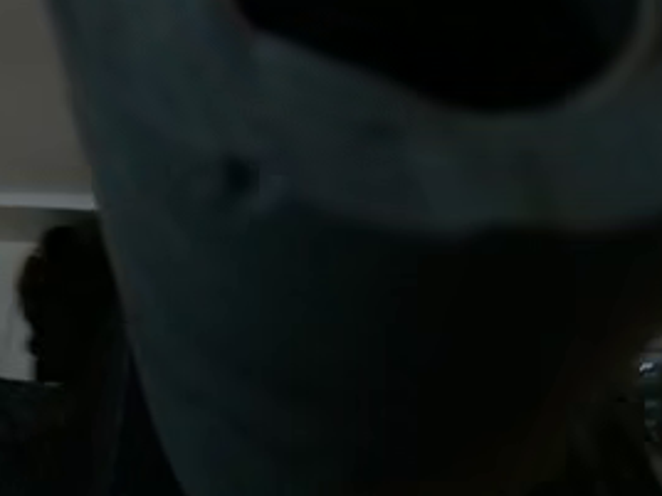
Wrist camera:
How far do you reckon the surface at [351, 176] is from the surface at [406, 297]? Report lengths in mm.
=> 7 mm
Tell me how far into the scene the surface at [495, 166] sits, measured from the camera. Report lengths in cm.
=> 4.3 cm
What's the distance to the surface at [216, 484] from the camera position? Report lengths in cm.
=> 6.1 cm
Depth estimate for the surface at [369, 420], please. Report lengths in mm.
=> 54 mm
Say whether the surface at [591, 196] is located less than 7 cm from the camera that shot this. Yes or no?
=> Yes
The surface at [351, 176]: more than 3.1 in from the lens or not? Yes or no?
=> No
